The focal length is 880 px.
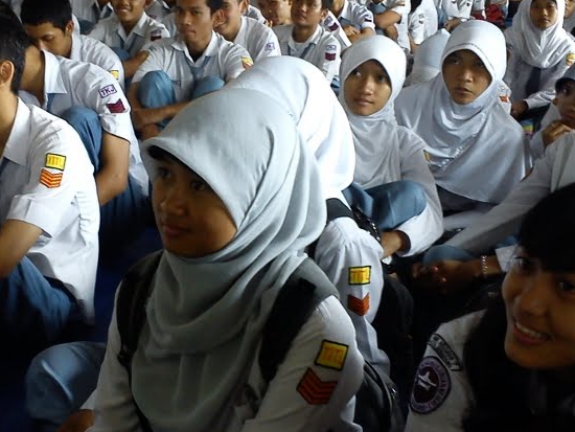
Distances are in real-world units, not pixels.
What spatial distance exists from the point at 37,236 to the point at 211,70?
2267 millimetres

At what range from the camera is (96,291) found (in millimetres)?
2985

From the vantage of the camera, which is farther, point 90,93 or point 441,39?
point 441,39

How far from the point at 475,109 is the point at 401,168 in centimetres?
73

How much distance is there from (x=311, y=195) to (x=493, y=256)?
1.40m

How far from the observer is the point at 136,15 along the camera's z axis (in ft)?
16.1

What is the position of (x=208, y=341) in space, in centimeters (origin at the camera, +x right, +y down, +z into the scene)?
(-13, 20, 142)

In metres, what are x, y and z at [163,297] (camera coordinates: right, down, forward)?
(-0.21, 0.14, 1.47)

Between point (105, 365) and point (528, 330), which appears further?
point (105, 365)

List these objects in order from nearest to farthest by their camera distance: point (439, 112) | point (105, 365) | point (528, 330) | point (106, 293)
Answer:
point (528, 330), point (105, 365), point (106, 293), point (439, 112)

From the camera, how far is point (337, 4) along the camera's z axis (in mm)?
6394

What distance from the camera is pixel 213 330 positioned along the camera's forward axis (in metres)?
1.40

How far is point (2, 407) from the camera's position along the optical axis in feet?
7.41

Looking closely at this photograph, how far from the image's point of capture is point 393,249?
2.69 metres

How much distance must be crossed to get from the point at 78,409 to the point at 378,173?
141cm

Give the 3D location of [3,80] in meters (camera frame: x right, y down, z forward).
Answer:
(-0.81, -0.39, 2.45)

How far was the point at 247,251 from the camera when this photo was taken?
1.41m

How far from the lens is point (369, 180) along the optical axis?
305cm

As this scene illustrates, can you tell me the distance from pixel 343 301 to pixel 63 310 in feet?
2.77

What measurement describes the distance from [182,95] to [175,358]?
305 cm

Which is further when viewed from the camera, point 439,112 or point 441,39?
point 441,39

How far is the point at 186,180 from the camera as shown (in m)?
1.36

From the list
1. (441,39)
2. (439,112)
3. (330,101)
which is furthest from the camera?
(441,39)
